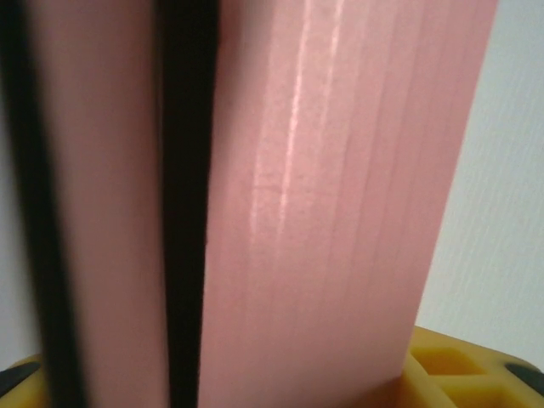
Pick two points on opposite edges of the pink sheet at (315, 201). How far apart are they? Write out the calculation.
Physical size ~ 3.9 cm
Edges: (210, 195), (443, 209)
Apparent size = sqrt((443 - 210)**2 + (209 - 195)**2) = 233 px
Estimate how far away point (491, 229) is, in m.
0.186
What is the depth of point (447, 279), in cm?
18.5
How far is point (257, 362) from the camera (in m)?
0.056
